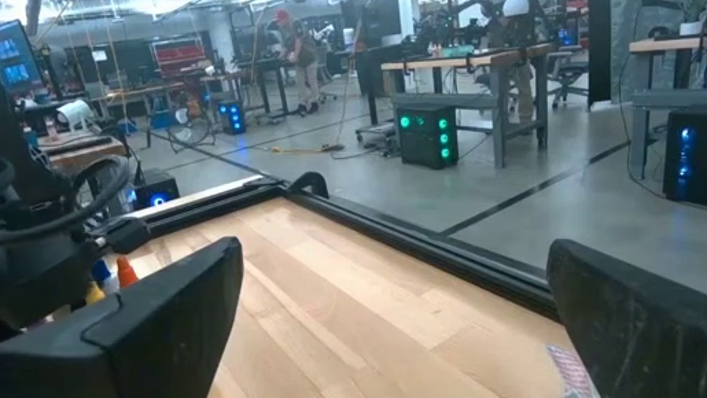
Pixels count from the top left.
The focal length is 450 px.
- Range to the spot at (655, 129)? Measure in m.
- 3.07 m
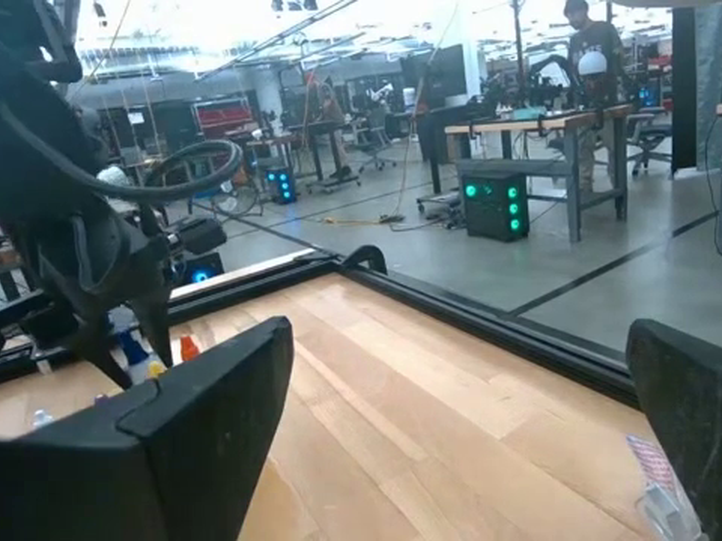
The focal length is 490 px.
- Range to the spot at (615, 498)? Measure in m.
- 0.28 m
